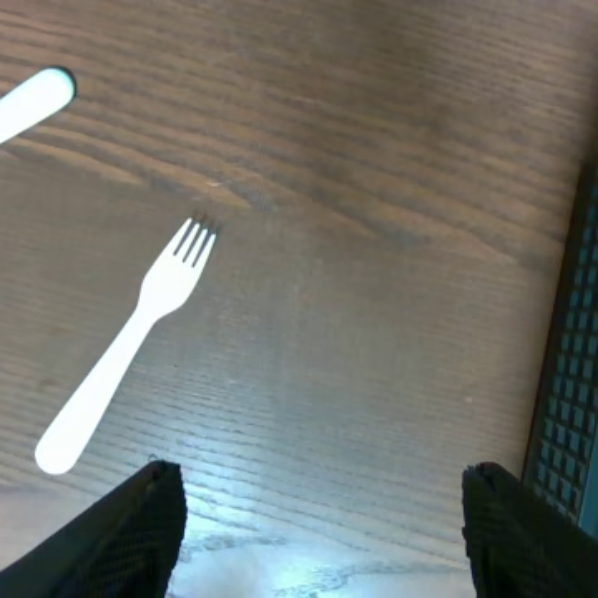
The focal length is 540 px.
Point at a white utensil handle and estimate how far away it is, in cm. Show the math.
Location: (58, 449)
Opposite edges: (44, 471), (145, 319)
Span in pixels = sqrt((145 - 44)^2 + (471 - 319)^2) = 182 px
Actual span ≈ 10.2 cm
Distance = focal length * actual span / span in pixels = 540 * 10.2 / 182 = 30.3 cm
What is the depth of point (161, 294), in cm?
30.5
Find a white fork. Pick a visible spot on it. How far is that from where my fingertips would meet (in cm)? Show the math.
Where the fingertips would meet: at (310, 491), depth ≈ 9.5 cm
White fork: at (170, 281), depth ≈ 30.4 cm
Ahead = object depth - fingertip depth = 30.4 - 9.5 = 20.9 cm
Right of the fingertips ≈ -8.1 cm
Down from the fingertips ≈ -4.4 cm
Straight-line distance = sqrt(ahead^2 + right^2 + down^2) = sqrt(20.9^2 + (-8.1)^2 + (-4.4)^2) = 22.8 cm
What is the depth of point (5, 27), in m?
0.303
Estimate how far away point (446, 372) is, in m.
0.318
